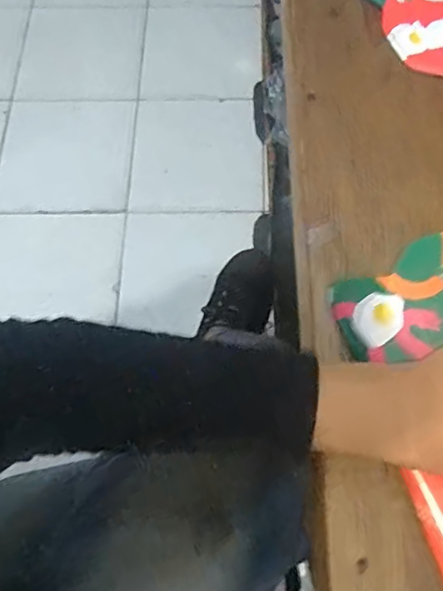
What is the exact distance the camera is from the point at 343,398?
0.283 metres

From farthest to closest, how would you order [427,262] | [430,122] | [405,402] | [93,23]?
[93,23]
[430,122]
[427,262]
[405,402]

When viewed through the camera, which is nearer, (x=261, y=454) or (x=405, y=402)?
(x=405, y=402)

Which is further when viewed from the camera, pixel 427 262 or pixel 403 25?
pixel 403 25

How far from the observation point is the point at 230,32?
148.6 centimetres

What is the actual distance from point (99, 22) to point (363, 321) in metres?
1.472

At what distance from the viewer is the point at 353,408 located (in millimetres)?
281

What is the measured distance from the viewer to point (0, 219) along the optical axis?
127.7cm

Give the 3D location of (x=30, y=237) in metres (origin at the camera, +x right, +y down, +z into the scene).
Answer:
(-0.423, -0.138, 1.306)

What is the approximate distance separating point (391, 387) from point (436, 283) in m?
0.067

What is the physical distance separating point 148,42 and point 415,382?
1448 mm

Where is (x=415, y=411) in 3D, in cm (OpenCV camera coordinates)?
(9.5, 5.5, 27.7)

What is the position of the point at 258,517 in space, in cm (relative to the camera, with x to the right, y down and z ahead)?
(2.7, 14.6, 40.2)

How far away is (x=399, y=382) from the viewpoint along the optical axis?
284 millimetres

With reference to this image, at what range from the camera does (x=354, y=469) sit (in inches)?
12.41

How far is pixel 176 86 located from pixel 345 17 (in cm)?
126.1

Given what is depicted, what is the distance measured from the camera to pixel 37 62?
64.20 inches

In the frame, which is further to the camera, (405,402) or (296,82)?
(296,82)

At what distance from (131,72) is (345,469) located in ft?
4.876

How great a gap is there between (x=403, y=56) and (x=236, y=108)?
3.290 feet

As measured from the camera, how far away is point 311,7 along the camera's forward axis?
1.357ft

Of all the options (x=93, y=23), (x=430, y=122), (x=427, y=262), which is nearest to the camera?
(x=427, y=262)

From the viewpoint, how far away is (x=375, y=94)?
1.273ft
